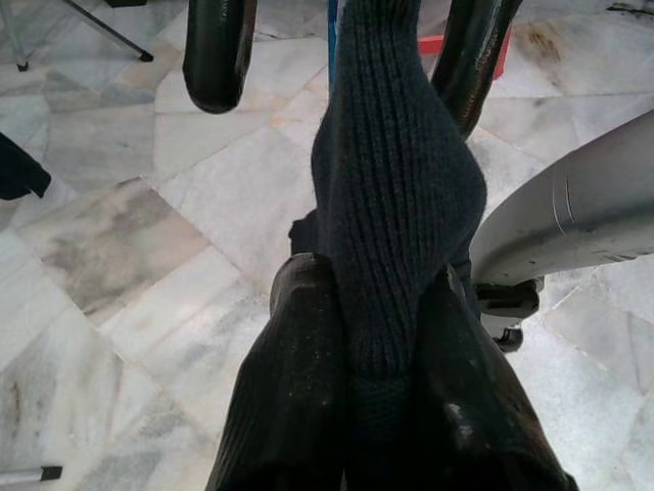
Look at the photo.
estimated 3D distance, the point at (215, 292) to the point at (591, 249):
76.8 centimeters.
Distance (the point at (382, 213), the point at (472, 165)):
1.8 centimeters.
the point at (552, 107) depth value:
102.0 centimeters.
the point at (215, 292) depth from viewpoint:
92.5 centimeters.
